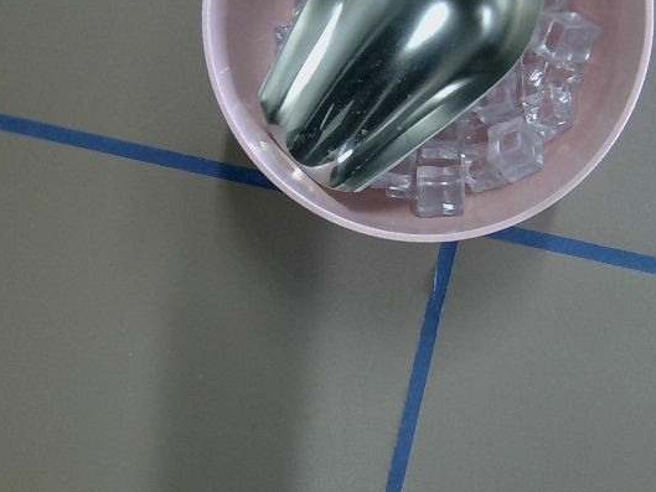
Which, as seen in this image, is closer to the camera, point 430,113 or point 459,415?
point 430,113

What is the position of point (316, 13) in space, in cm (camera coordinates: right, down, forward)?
(-0.5, -11.1, 27.4)

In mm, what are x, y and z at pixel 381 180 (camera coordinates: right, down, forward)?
(28, -34, 299)

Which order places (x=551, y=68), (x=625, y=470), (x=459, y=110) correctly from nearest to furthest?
(x=459, y=110), (x=551, y=68), (x=625, y=470)

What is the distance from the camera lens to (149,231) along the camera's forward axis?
361 millimetres

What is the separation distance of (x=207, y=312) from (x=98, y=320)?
2.72 inches

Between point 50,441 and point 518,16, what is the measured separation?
1.194 feet

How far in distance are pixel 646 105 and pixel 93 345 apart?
0.370 metres

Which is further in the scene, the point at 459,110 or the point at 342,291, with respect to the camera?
the point at 342,291

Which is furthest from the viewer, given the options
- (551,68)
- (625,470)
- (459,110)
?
(625,470)

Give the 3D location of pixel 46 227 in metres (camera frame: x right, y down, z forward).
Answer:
(-0.176, -0.012, 0.365)

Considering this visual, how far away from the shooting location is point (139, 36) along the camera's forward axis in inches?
14.16

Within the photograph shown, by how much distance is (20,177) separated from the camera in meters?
0.366

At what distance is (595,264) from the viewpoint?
13.45 inches

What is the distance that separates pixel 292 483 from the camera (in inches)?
14.04

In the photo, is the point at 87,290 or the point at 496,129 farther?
the point at 87,290

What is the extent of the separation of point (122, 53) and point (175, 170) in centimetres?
8.0

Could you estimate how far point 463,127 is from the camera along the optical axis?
11.68 inches

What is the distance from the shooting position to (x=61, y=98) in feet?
1.193

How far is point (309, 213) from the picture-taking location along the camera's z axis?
13.95 inches

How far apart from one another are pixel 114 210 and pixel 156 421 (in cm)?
13.5

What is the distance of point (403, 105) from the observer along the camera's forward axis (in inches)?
10.92

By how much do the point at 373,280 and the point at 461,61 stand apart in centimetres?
14.2
